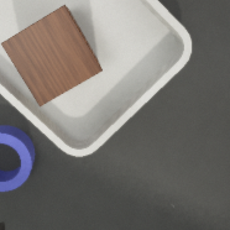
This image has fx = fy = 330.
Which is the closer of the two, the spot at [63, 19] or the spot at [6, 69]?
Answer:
The spot at [63, 19], I think.
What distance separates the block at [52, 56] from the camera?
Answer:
Looks like 18.6 cm.
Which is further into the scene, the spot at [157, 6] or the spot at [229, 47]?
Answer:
The spot at [229, 47] is the more distant one.
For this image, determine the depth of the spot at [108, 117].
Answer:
It's 26.4 cm away.
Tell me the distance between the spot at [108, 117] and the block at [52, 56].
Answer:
Somewhere around 9.1 cm.
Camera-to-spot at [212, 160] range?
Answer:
That's 28.6 cm.
